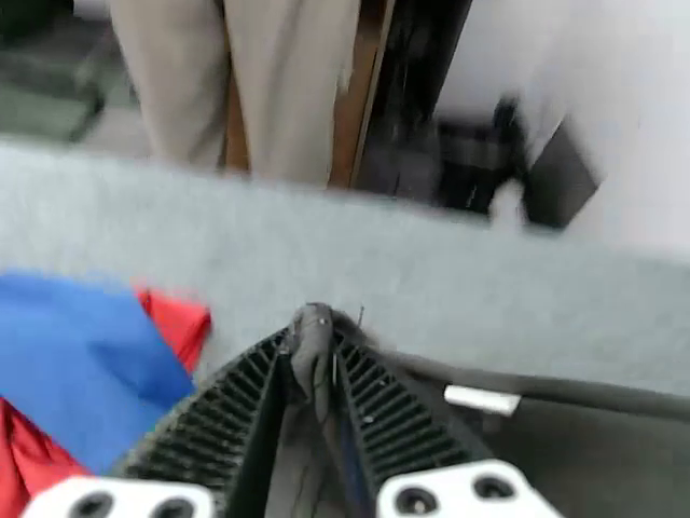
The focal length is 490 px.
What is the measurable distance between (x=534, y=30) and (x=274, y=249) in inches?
41.14

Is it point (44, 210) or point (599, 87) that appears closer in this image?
point (44, 210)

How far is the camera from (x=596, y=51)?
101.7 cm

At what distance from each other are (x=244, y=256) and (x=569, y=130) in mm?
908

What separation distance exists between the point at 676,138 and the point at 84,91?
146.4 centimetres

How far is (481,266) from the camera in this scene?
49.3cm

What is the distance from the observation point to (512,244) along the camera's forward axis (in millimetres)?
513

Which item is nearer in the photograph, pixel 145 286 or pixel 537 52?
pixel 145 286

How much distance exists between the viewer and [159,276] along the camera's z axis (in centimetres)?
46.3

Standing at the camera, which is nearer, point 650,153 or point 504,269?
point 504,269

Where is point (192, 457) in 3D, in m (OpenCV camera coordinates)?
(-0.024, 0.034, 0.083)

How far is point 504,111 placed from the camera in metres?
1.35

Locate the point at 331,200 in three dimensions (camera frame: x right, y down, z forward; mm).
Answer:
(-1, -59, 537)

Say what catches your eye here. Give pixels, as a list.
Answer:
- red shirt (175, 322)
- small white label (482, 400)

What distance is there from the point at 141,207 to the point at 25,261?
0.12 m

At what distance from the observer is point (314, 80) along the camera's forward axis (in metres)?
0.71

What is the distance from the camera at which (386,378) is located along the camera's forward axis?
0.336 ft

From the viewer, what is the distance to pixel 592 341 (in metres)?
0.45
